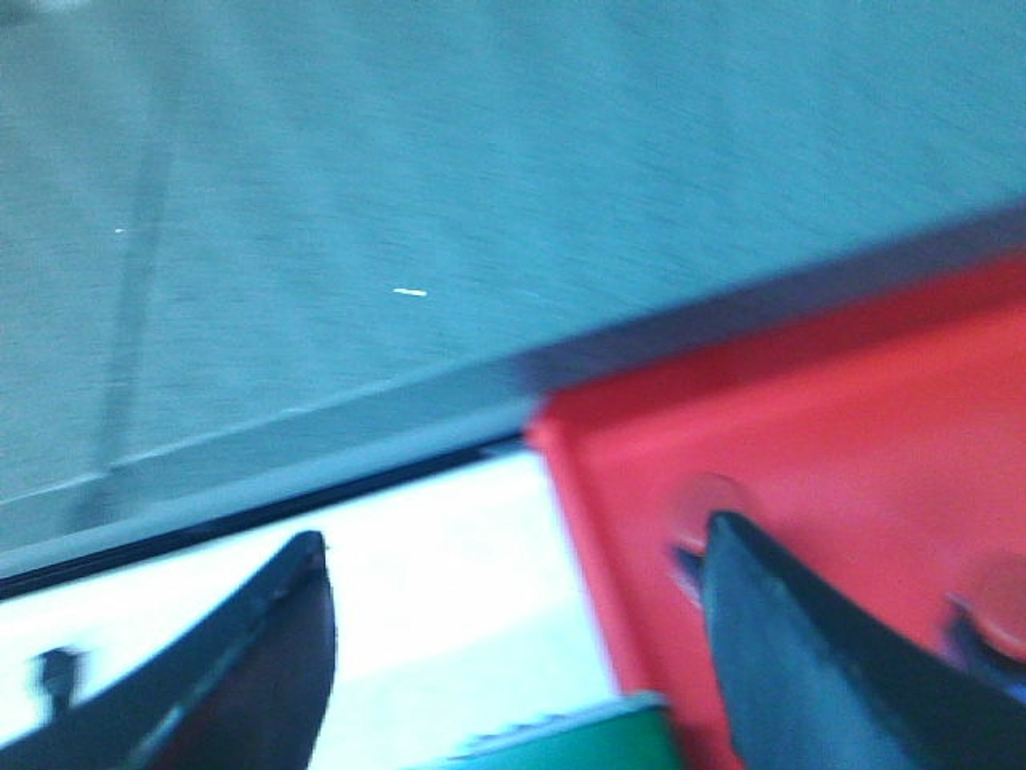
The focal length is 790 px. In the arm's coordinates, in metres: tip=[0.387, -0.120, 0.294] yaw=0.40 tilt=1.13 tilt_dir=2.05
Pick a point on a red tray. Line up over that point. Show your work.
Red tray: pixel (868, 424)
Where the gripper would land: below the picture
Error right in the picture ≈ 0.144 m
Error up in the picture ≈ 0.213 m
Picture right, in the arm's axes = (cos(yaw), sin(yaw)) = (cos(0.40), sin(0.40)) = (0.921, 0.389)
Picture up, in the arm's axes = (-sin(yaw), cos(yaw)) = (-0.389, 0.921)
Move = error right * picture right + error up * picture up = 0.144 * (0.921, 0.389) + 0.213 * (-0.389, 0.921) = (0.050, 0.252) m
Goal = tip + move = (0.387, -0.120) + (0.050, 0.252) = (0.437, 0.132) m
Length of the move = sqrt(0.050^2 + 0.252^2) = 0.257 m
Lined up before moving (within 0.02 m)? 0.257 >= 0.02, so no
